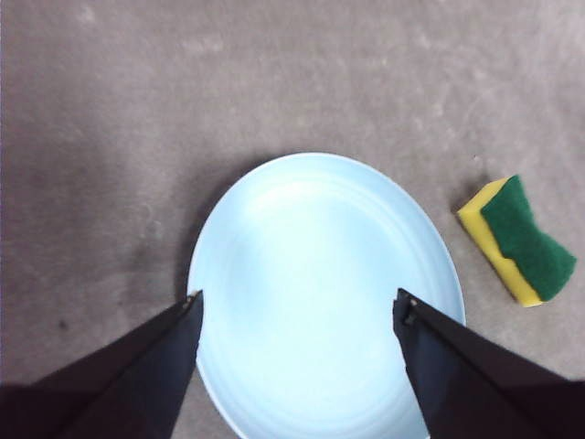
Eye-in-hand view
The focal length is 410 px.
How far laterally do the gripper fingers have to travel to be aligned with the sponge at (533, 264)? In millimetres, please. Looks like 199 millimetres to the right.
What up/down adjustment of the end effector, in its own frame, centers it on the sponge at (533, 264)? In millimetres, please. Shift 88 millimetres down.
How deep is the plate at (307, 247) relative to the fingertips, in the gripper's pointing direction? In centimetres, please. Around 15.2 centimetres forward.
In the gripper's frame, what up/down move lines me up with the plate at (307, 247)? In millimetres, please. Move 48 millimetres down.
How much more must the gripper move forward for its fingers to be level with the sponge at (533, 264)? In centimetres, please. About 20.5 centimetres.
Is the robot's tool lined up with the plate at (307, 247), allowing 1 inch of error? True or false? False
